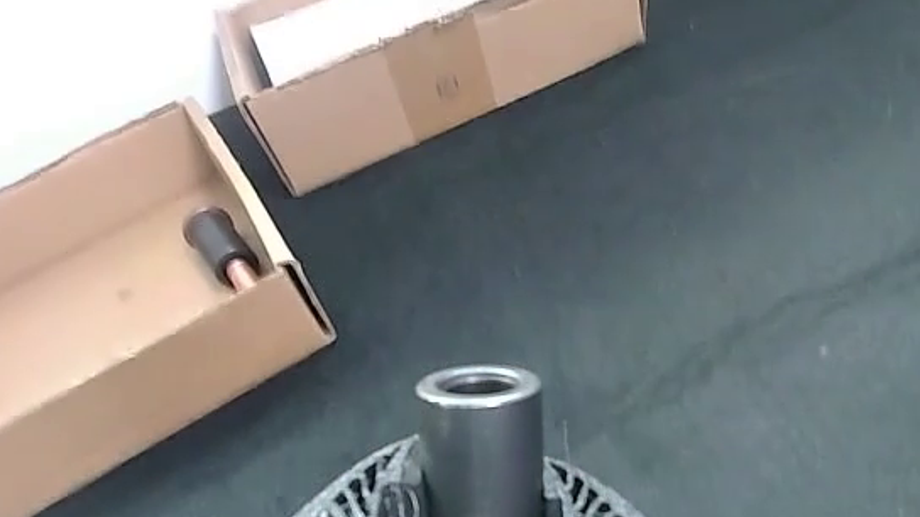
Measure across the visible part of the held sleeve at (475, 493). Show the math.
Real size ~ 1.9 cm
Opposite edges: (427, 497), (544, 488)
Size in the image = sqrt((544 - 427)**2 + (497 - 488)**2) = 117 px
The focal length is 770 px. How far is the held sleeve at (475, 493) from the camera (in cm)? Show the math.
Distance from the camera = focal length * real size / size in the image = 770 * 1.9 / 117 = 12.5 cm
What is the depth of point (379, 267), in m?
0.324
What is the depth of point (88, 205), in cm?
36.6
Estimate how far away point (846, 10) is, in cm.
35.4
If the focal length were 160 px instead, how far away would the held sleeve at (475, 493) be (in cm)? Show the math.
Distance from the camera = focal length * real size / size in the image = 160 * 1.9 / 117 = 2.6 cm
